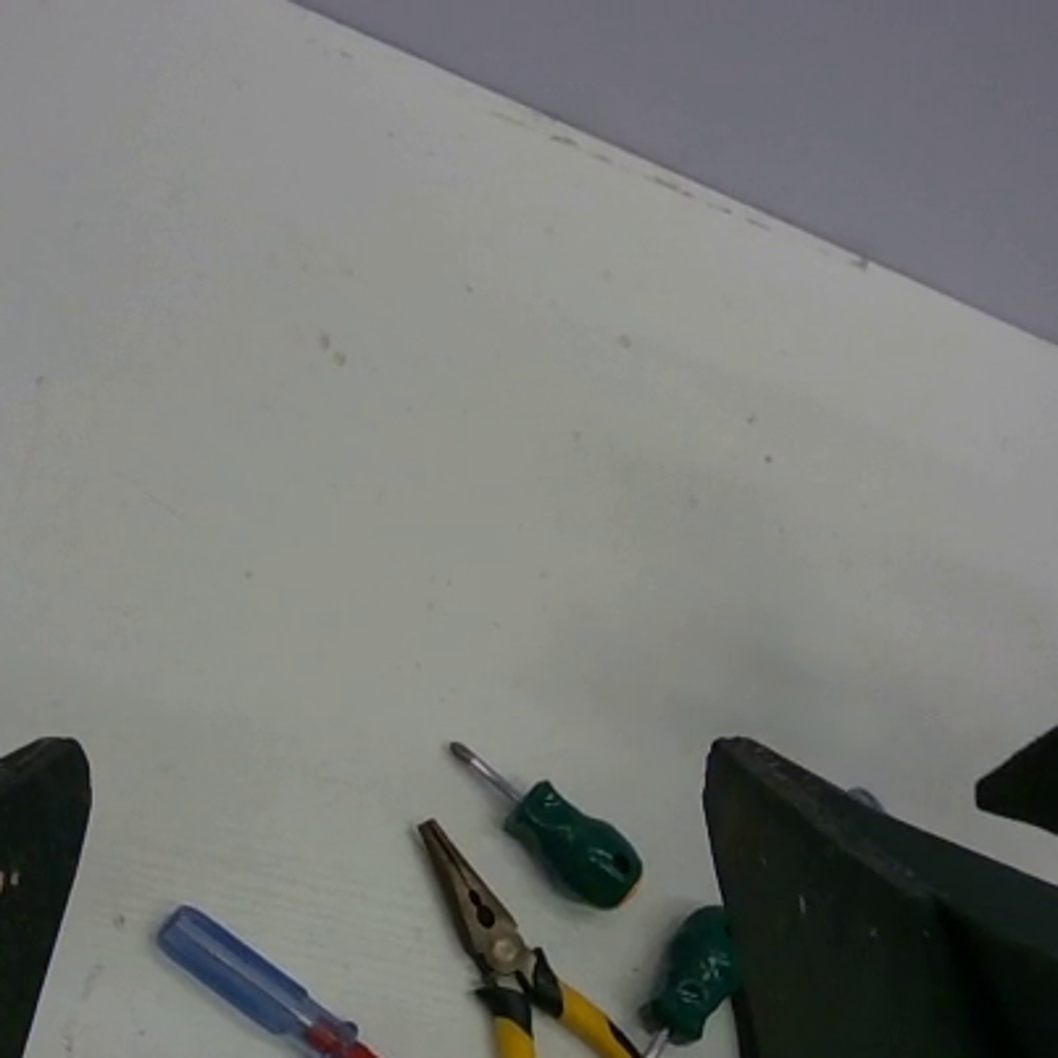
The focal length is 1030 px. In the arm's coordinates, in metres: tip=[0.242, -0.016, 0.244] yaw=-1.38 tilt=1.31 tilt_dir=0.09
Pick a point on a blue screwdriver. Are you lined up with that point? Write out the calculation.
Blue screwdriver: pixel (196, 940)
Spot straight below the gripper: (164, 953)
Gap right in the picture ~ 0.010 m
Gap up in the picture ~ 0.004 m
Picture right, in the arm's axes = (cos(yaw), sin(yaw)) = (cos(-1.38), sin(-1.38)) = (0.190, -0.982)
Picture up, in the arm's axes = (-sin(yaw), cos(yaw)) = (0.982, 0.190)
Move = gap right * picture right + gap up * picture up = 0.010 * (0.190, -0.982) + 0.004 * (0.982, 0.190) = (0.006, -0.009) m
New position = tip + move = (0.242, -0.016) + (0.006, -0.009) = (0.248, -0.025) m
Distance to move = sqrt(0.006**2 + (-0.009)**2) = 0.011 m
Lined up (within 0.02 m)? 0.011 < 0.02, so yes
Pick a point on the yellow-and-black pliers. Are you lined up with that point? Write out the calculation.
Yellow-and-black pliers: pixel (488, 932)
Spot straight below the gripper: (164, 953)
Gap right in the picture ~ 0.126 m
Gap up in the picture ~ 0.013 m
Picture right, in the arm's axes = (cos(yaw), sin(yaw)) = (cos(-1.38), sin(-1.38)) = (0.190, -0.982)
Picture up, in the arm's axes = (-sin(yaw), cos(yaw)) = (0.982, 0.190)
Move = gap right * picture right + gap up * picture up = 0.126 * (0.190, -0.982) + 0.013 * (0.982, 0.190) = (0.037, -0.121) m
New position = tip + move = (0.242, -0.016) + (0.037, -0.121) = (0.279, -0.137) m
Distance to move = sqrt(0.037**2 + (-0.121)**2) = 0.127 m
Lined up (within 0.02 m)? 0.127 >= 0.02, so no
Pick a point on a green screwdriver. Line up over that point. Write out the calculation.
Green screwdriver: pixel (580, 848)
Spot straight below the gripper: (164, 953)
Gap right in the picture ~ 0.161 m
Gap up in the picture ~ 0.047 m
Picture right, in the arm's axes = (cos(yaw), sin(yaw)) = (cos(-1.38), sin(-1.38)) = (0.190, -0.982)
Picture up, in the arm's axes = (-sin(yaw), cos(yaw)) = (0.982, 0.190)
Move = gap right * picture right + gap up * picture up = 0.161 * (0.190, -0.982) + 0.047 * (0.982, 0.190) = (0.077, -0.149) m
New position = tip + move = (0.242, -0.016) + (0.077, -0.149) = (0.319, -0.165) m
Distance to move = sqrt(0.077**2 + (-0.149)**2) = 0.168 m
Lined up to begin with (within 0.02 m)? 0.168 >= 0.02, so no
